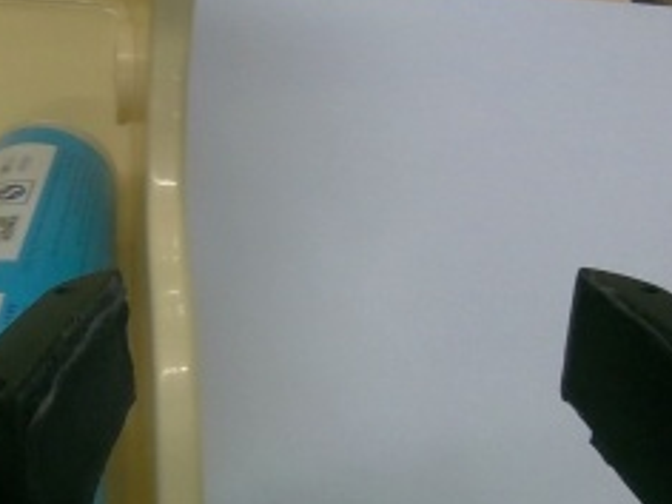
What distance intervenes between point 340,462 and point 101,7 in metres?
0.270

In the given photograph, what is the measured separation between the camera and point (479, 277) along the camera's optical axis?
14.03 inches

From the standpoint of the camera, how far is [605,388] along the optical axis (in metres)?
0.092

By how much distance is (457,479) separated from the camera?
1.062 ft

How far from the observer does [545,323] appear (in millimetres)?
361

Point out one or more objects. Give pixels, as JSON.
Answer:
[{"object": "blue labelled can", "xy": [18, 226]}]

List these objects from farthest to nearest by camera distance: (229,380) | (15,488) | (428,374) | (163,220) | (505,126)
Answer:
(505,126), (428,374), (229,380), (163,220), (15,488)

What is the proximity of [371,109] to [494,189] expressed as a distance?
0.283 ft

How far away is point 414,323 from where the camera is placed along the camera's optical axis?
1.109 feet

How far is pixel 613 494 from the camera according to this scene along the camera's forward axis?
1.142 feet

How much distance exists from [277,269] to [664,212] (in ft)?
0.834

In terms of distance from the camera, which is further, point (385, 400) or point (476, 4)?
point (476, 4)

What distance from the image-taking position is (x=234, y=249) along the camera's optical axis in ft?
1.046

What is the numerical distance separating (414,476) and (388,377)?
0.170 feet

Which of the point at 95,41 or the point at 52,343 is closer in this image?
the point at 52,343

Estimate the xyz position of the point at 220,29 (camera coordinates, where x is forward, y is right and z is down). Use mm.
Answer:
(347, -65, -125)

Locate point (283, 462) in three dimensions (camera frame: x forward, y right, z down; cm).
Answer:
(30.0, -2.6, 10.4)

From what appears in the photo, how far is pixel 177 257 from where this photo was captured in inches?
6.42
